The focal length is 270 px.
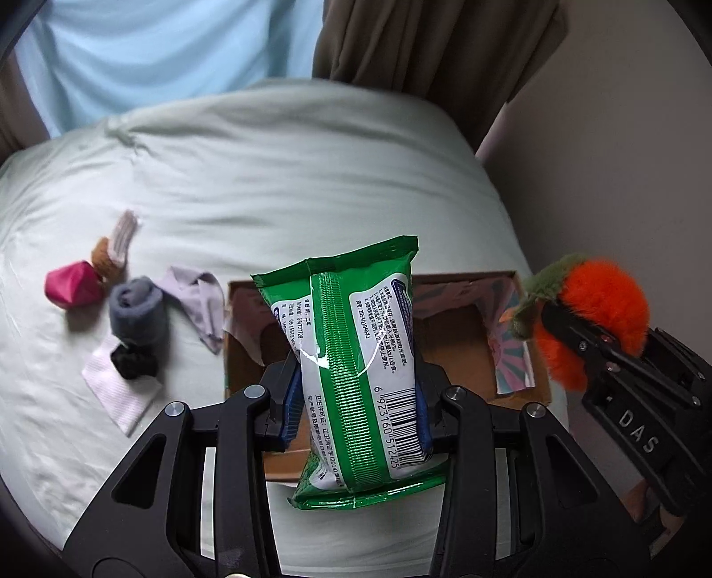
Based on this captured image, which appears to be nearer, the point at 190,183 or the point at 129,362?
the point at 129,362

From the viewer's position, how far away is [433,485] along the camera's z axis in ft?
0.24

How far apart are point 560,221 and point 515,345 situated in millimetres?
415

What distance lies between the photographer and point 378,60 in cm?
51.4

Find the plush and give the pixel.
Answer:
(596, 307)

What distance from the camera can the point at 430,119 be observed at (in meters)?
0.53

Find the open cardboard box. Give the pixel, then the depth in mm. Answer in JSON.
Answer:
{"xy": [463, 343], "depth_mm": 338}

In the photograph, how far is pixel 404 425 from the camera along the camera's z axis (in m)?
0.08

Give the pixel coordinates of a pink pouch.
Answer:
(71,289)

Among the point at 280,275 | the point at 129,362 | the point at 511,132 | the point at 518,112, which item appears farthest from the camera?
the point at 511,132

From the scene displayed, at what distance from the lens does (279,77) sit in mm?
694

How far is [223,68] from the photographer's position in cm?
60.8

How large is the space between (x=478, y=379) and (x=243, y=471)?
0.34m

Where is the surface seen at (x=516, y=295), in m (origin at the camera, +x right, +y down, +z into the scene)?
(0.185, 0.026, 0.279)

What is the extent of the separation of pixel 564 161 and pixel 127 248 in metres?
0.87

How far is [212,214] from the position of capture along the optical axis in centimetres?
36.7

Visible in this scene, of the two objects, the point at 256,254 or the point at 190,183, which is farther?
the point at 190,183

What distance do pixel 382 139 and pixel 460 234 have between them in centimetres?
24.4

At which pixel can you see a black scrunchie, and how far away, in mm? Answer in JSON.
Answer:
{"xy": [134, 363], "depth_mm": 220}

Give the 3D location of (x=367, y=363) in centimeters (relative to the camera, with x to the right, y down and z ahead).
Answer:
(0.4, 3.1, 8.9)

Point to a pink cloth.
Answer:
(120,396)

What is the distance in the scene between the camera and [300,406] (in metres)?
0.09

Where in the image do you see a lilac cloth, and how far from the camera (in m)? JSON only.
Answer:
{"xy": [200, 303], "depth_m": 0.295}
